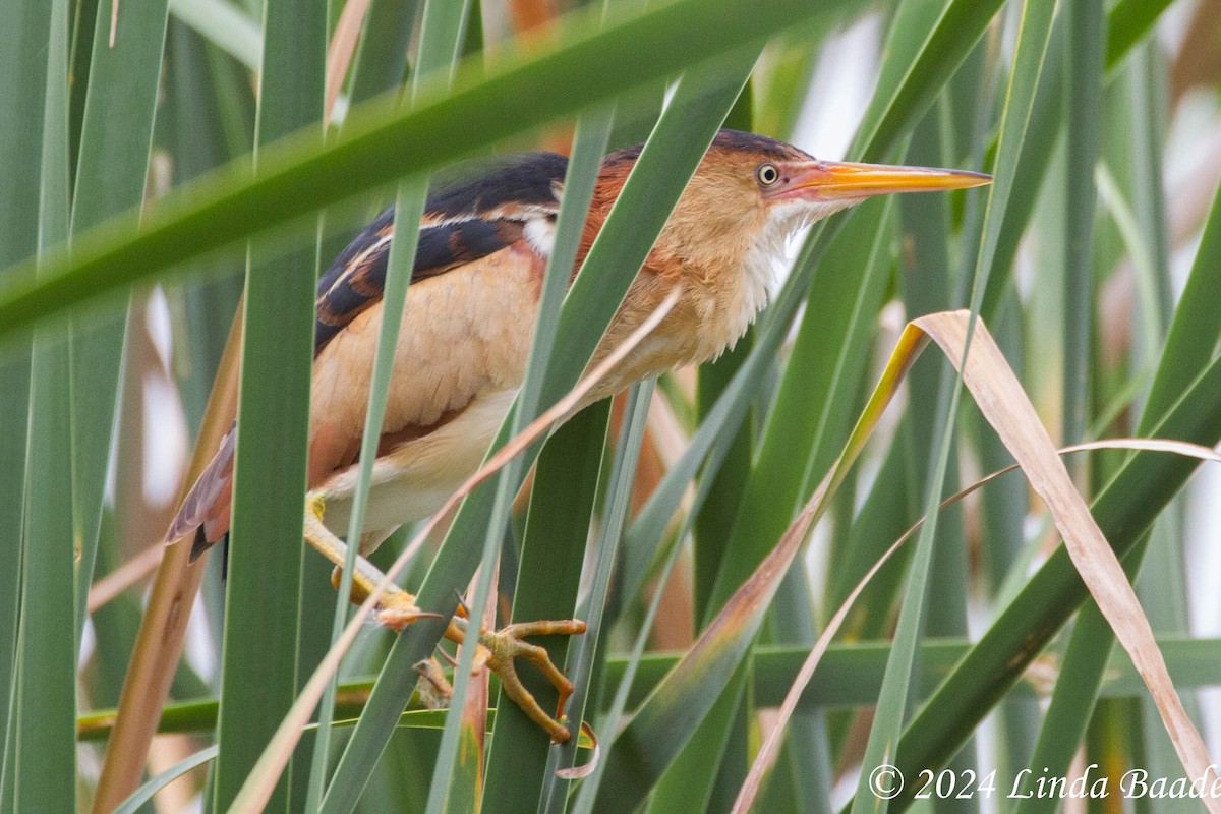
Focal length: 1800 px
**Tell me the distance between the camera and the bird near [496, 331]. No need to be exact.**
524 millimeters

